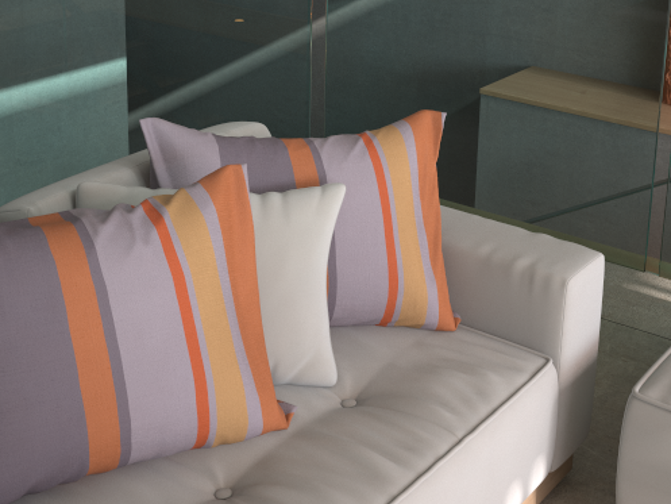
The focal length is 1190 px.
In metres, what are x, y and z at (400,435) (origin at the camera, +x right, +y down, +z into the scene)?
(0.12, 0.34, 2.32)

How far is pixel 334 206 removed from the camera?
248 cm

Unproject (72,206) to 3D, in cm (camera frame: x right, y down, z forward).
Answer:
(-53, -9, 243)

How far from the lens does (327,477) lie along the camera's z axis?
2194 millimetres

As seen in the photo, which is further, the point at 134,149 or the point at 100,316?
the point at 134,149

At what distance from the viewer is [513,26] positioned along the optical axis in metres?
3.92

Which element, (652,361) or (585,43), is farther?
(585,43)

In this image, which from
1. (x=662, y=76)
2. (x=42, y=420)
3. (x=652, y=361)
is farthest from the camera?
(x=662, y=76)

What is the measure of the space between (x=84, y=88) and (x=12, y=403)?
5.68 ft

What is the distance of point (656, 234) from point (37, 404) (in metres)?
3.99

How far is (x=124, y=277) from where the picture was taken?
211 centimetres

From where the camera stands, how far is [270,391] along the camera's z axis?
2.30m

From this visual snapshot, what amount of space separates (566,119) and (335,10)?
0.99m

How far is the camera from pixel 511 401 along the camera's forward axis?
8.05 ft

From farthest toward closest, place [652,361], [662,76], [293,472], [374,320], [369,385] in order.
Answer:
[662,76]
[652,361]
[374,320]
[369,385]
[293,472]

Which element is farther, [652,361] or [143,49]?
[143,49]

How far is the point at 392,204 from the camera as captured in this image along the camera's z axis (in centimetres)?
260

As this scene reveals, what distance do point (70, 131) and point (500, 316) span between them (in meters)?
1.57

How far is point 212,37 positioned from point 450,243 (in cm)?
160

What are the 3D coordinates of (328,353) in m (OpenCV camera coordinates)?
(-0.01, 0.20, 2.49)

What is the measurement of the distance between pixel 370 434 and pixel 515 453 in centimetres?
36

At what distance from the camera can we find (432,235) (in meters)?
2.67

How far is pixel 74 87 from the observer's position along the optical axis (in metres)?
3.57
